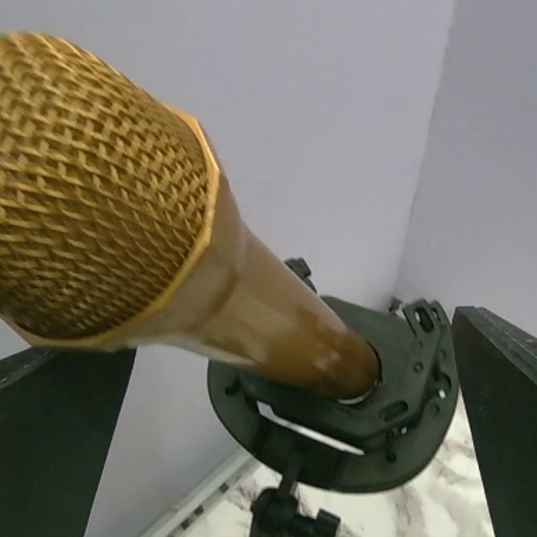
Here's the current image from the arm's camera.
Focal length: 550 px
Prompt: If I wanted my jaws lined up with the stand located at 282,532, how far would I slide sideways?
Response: left by 0.9 cm

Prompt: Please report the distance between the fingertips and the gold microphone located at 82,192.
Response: 8.6 cm

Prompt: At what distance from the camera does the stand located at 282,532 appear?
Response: 20.8 cm

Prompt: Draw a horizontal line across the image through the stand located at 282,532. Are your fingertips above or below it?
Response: above

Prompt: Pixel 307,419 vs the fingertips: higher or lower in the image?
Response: lower

